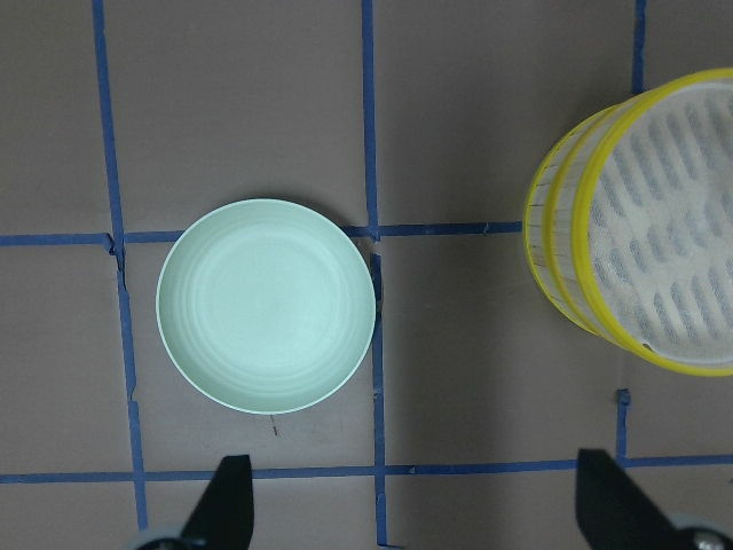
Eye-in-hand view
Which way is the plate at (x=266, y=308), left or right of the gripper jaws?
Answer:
Left, I think.
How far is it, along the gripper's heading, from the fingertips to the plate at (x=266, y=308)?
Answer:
Looks like 13.5 inches.
